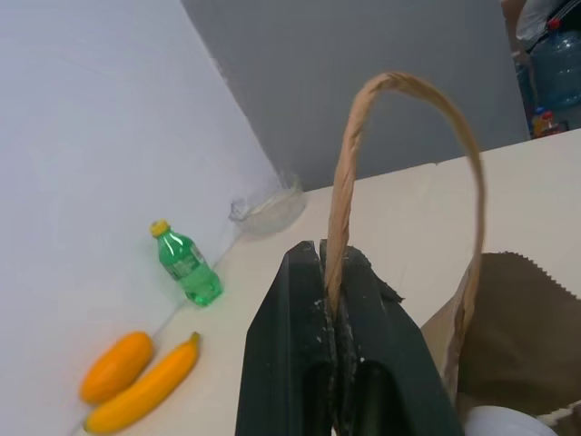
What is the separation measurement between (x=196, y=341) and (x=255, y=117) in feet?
1.720

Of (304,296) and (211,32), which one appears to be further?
(211,32)

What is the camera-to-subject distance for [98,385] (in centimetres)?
49.3

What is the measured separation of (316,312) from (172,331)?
1.938 feet

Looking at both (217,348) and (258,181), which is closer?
(217,348)

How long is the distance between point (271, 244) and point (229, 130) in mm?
293

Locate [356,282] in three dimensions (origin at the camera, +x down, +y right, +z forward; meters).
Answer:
(0.012, 0.013, 0.070)

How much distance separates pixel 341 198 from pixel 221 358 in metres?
0.452

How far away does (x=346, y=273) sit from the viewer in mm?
72

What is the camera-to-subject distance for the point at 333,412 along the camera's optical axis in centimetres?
6.1

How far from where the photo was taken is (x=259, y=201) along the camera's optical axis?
796mm

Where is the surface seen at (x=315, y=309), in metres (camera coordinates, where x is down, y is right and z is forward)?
(0.016, 0.004, 0.065)

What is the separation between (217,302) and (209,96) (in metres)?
0.443

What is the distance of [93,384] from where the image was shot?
0.495 meters

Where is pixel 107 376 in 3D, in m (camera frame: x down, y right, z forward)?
(0.218, -0.255, 0.496)

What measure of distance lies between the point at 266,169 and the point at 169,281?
364mm

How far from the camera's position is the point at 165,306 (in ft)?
2.072

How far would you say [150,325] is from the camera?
23.76 inches

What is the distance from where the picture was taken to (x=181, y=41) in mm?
737

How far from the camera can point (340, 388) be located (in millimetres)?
61

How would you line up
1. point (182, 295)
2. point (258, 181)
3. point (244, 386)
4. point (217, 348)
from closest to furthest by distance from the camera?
point (244, 386) < point (217, 348) < point (182, 295) < point (258, 181)

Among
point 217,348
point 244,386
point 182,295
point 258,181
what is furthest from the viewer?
point 258,181

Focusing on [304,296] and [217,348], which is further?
[217,348]
